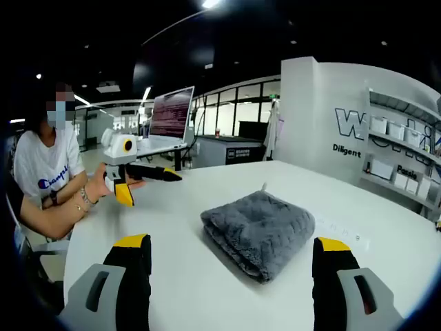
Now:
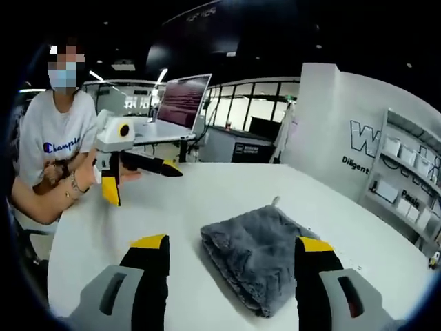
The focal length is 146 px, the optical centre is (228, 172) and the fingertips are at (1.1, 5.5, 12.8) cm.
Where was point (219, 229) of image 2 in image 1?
[215, 211]
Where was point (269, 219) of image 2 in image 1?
[259, 202]
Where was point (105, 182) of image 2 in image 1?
[119, 188]
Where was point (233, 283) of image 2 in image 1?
[233, 254]
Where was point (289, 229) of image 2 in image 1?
[277, 207]
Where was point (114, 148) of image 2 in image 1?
[121, 161]
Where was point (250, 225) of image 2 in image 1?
[243, 208]
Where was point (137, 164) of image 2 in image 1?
[141, 174]
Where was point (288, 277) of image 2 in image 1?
[279, 241]
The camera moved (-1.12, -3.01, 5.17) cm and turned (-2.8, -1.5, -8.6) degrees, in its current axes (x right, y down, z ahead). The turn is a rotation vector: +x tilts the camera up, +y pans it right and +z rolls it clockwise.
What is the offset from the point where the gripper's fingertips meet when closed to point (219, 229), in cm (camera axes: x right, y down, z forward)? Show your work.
Match in image 1: (215, 211)
Lens distortion: small
Without the rotation = (215, 211) rotated by (2.8, 1.5, 8.6) degrees = (214, 201)
Shift in y = 201 - 229 = -28 px
Pixels from centre = 201 - 172 = 29 px
Depth = (focal length * move down - pixels from centre * move ahead) / shift = (146 * (-3.01) - 29 * 5.17) / (-28) = (-439.46 - 149.93) / (-28) = -589.39 / (-28) = 21.0 cm
Right of the camera: about -1.4 cm
Down from the camera: about 8.7 cm
From the fingertips = (right, down, depth) - fingertips = (-1.4, 8.7, 21.0) - (1.1, 5.5, 12.8) = (-2.5, 3.2, 8.2) cm
Would closing now pinch that exact spot? no
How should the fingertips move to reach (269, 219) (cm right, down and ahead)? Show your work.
Match in image 1: (259, 202)
Lens distortion: too large to triangulate
Depth by eye: about 26.0 cm
Right of the camera: about 7.7 cm
Down from the camera: about 9.0 cm
From the fingertips = (right, down, depth) - fingertips = (7.7, 9.0, 26.0) - (1.1, 5.5, 12.8) = (6.6, 3.5, 13.2) cm
Would closing now pinch that exact spot? no
